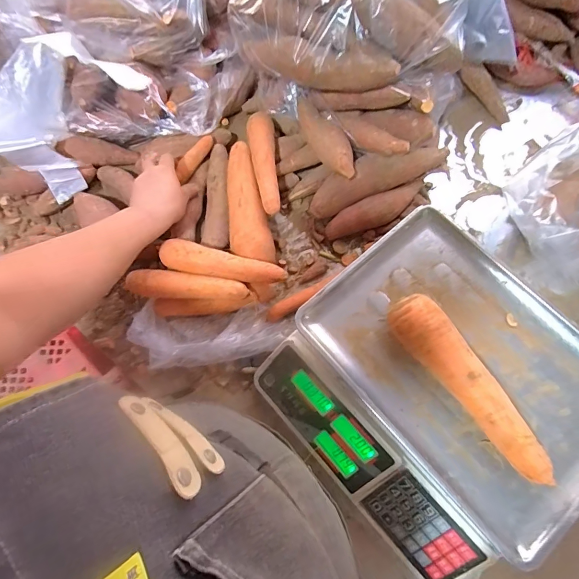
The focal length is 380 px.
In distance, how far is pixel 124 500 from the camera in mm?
183

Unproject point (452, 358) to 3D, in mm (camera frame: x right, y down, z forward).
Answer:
(167, 71, 385)

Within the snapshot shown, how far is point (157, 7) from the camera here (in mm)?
552

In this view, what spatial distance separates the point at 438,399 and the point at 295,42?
0.494 meters

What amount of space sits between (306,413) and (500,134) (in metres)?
0.564

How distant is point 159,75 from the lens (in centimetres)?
63.1

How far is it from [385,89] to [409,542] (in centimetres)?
57.8

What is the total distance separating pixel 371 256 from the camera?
0.466m

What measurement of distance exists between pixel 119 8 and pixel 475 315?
669 millimetres

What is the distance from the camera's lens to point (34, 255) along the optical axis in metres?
0.387

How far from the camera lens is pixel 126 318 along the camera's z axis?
566 mm

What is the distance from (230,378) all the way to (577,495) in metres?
0.409

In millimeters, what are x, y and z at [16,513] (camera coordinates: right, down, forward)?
(-112, 91, 154)

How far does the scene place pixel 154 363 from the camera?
52.5 centimetres

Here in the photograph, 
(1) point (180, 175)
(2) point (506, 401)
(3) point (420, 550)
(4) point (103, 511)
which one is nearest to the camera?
(4) point (103, 511)

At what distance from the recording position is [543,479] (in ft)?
1.184

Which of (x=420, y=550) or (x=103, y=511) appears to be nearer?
(x=103, y=511)

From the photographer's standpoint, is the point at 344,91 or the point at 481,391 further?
the point at 344,91

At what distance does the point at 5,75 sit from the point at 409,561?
0.838 m

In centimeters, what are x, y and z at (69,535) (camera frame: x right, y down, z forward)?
(-9.3, 10.4, 16.0)

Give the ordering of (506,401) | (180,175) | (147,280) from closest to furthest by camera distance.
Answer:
(506,401), (147,280), (180,175)

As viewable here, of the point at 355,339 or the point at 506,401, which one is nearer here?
the point at 506,401

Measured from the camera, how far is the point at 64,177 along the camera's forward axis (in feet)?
1.962
